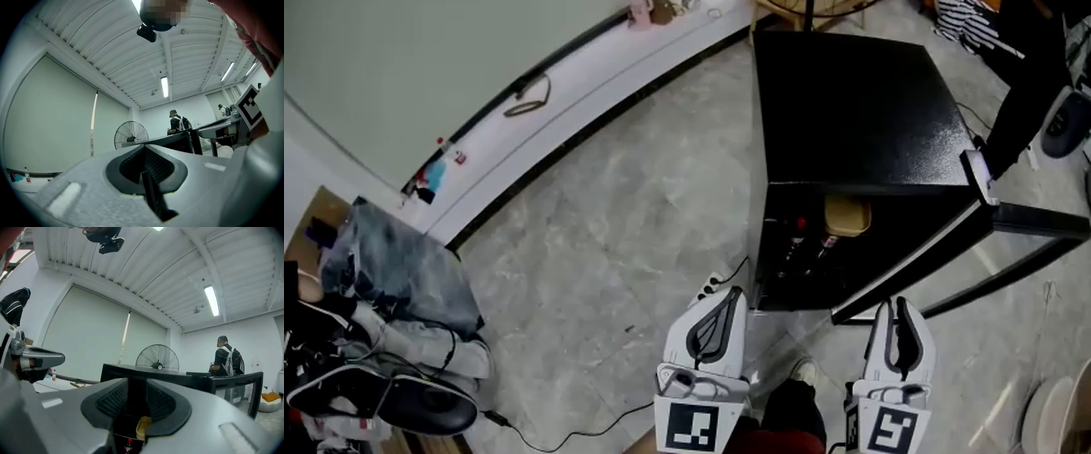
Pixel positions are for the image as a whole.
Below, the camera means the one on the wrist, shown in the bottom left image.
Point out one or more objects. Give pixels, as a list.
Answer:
- container [143,427]
- red-capped bottle [128,448]

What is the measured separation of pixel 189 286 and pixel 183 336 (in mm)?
2469

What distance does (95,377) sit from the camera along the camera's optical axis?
144.2cm

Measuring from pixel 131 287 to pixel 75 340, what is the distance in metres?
1.885

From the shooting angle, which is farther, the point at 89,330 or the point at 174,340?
the point at 174,340

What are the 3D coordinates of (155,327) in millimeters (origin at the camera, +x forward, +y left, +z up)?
(2796, -499, 469)

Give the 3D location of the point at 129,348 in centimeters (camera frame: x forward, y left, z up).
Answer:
(206.0, 33.9, -20.8)

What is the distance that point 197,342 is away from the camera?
2.961 m

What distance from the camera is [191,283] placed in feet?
4.673

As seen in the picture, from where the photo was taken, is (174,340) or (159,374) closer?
(159,374)

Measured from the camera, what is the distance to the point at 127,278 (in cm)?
157.8

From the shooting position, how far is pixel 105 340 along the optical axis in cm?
168.8

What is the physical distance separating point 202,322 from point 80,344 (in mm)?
4209

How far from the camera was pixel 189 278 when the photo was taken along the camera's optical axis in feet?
4.360

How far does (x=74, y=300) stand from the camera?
1.299 m

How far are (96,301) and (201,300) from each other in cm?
285.9

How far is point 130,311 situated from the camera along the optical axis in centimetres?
222.7

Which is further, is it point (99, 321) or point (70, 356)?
point (99, 321)
